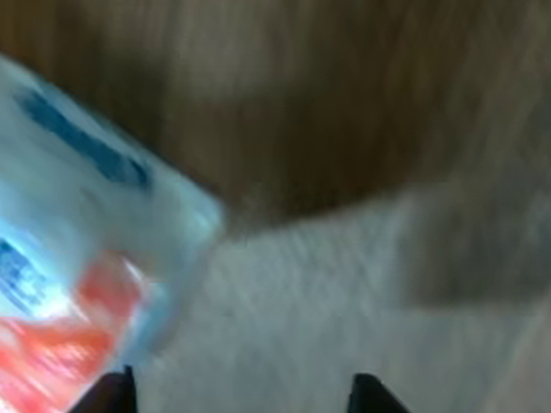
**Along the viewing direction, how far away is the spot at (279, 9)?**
About 3.7 in.

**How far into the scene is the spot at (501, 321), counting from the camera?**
Roughly 4.3 in from the viewpoint.

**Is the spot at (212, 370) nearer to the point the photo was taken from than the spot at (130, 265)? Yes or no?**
No.

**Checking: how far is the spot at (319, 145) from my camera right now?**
Close to 4.1 in.

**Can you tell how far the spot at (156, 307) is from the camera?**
I'd estimate 3.8 in.

